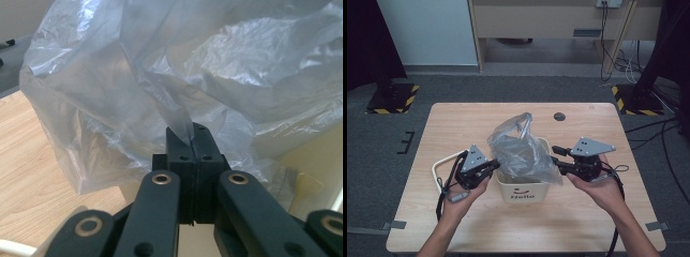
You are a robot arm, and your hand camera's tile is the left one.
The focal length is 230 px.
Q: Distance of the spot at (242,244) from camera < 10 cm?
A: Yes
